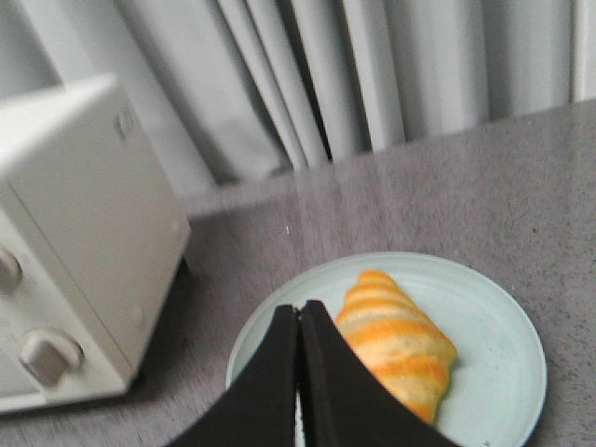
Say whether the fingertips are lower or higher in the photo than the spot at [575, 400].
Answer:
higher
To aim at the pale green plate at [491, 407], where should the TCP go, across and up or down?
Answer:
0.12 m right, then 0.14 m down
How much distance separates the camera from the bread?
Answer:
0.28 m
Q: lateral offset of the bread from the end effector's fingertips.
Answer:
0.06 m right
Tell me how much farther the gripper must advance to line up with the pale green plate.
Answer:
0.12 m
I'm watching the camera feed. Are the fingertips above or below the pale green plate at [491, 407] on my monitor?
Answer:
above
